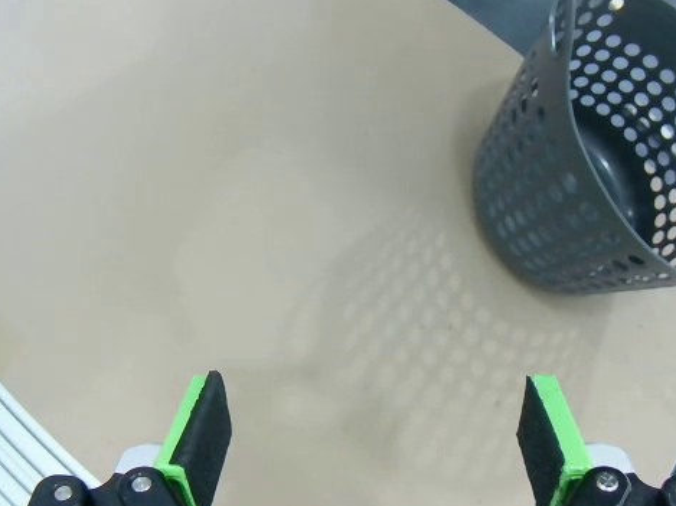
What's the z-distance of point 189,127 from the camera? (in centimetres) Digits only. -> 45.2
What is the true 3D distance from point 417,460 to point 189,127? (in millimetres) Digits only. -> 353
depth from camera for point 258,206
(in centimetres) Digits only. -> 44.4
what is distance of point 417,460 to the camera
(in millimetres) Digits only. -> 411
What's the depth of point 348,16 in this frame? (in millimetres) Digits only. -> 506
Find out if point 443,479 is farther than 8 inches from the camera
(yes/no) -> yes
